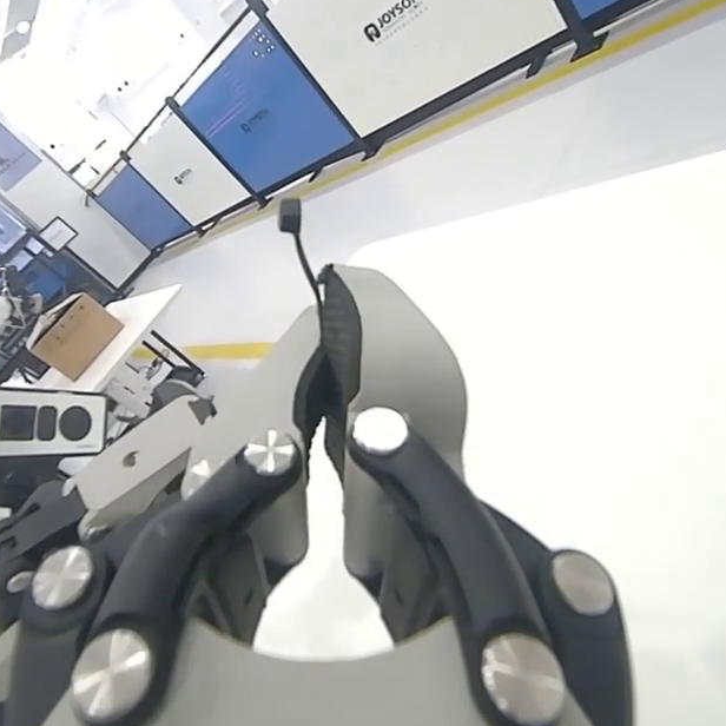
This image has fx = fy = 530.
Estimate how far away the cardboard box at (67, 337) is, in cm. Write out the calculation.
Physical size ≈ 23.3 cm
Endpoints: (44, 362), (100, 304)
Apparent size = √((100 − 44)² + (362 − 304)²) = 81 px
Depth = focal length × physical size / apparent size = 530 × 23.3 / 81 = 152.5 cm
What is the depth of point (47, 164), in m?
4.947
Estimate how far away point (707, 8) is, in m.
1.791
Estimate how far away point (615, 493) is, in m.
0.284
